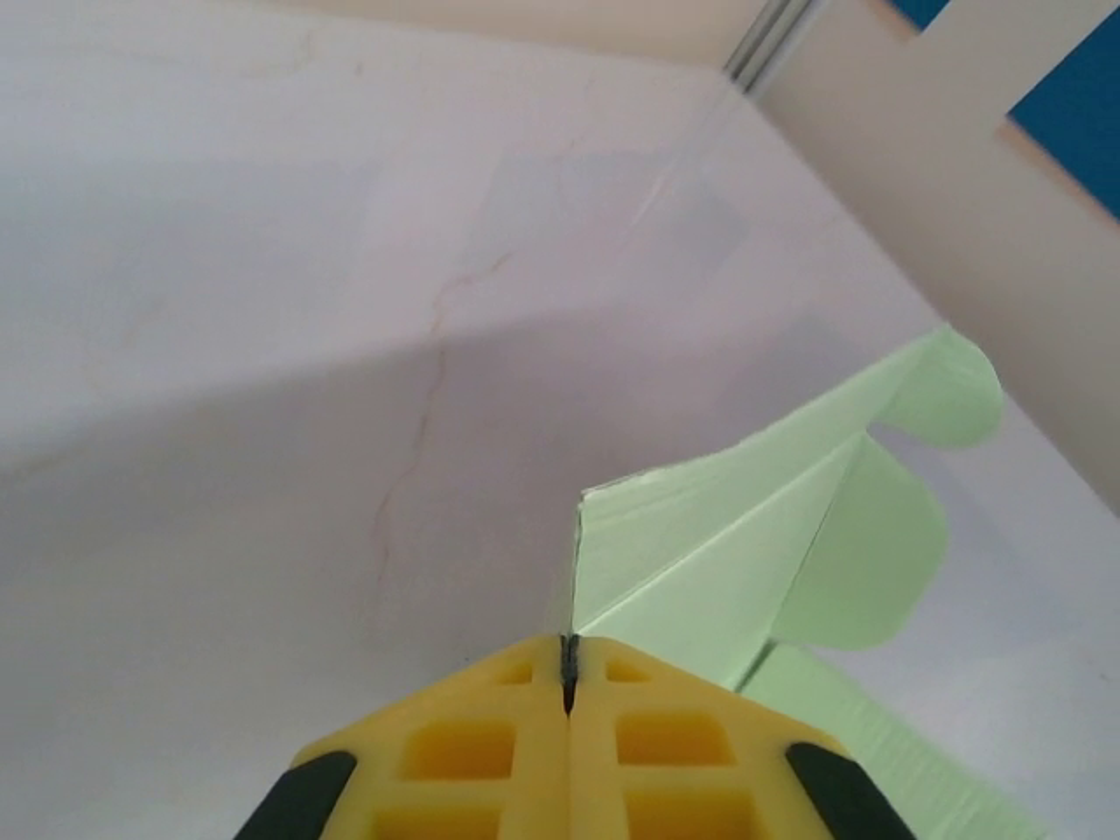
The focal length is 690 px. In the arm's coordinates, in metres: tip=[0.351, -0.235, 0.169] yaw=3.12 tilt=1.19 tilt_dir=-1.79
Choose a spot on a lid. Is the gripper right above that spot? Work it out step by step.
Lid: pixel (770, 543)
Where the gripper would land: below the image
Gap right in the image: about 0.085 m
Gap up in the image: about 0.064 m
Image right, in the arm's axes = (cos(yaw), sin(yaw)) = (cos(3.12), sin(3.12)) = (-1.000, 0.022)
Image up, in the arm's axes = (-sin(yaw), cos(yaw)) = (-0.022, -1.000)
Move = gap right * image right + gap up * image up = 0.085 * (-1.000, 0.022) + 0.064 * (-0.022, -1.000) = (-0.086, -0.062) m
Target = tip + move = (0.351, -0.235) + (-0.086, -0.062) = (0.265, -0.297) m
Length of the move = sqrt((-0.086)^2 + (-0.062)^2) = 0.106 m
Lined up (within 0.02 m)? 0.106 >= 0.02, so no
